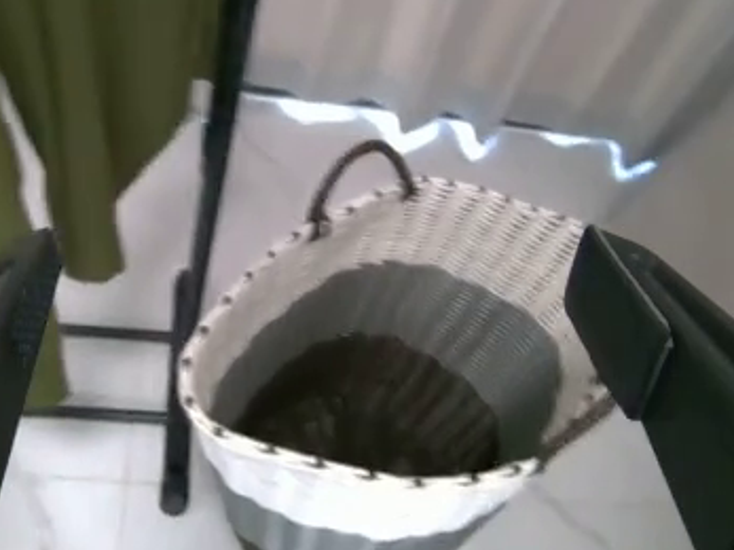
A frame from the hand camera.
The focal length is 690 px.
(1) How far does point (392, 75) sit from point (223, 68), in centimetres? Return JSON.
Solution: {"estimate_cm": 94.0}
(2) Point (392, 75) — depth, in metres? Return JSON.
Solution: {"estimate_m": 1.486}
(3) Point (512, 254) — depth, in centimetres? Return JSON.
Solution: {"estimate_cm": 87.2}
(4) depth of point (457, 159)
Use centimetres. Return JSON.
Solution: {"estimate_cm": 158.7}
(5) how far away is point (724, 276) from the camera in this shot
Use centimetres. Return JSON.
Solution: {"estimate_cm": 129.9}
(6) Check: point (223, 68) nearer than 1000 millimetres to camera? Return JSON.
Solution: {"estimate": true}
